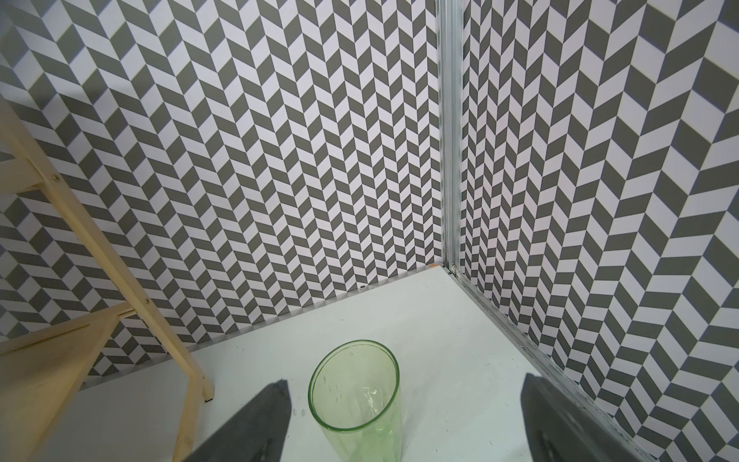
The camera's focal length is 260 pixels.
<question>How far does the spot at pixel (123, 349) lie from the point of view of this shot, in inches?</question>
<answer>approx. 17.5 in</answer>
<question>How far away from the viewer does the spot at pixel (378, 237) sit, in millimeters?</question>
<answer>approx. 559 mm</answer>
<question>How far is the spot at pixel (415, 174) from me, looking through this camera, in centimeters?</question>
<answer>approx. 53.5 cm</answer>
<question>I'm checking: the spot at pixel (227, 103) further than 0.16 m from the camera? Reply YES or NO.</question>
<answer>YES</answer>
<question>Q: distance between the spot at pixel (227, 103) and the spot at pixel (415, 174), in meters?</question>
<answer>approx. 0.338 m</answer>
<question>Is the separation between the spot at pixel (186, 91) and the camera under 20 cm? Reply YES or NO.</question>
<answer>NO</answer>
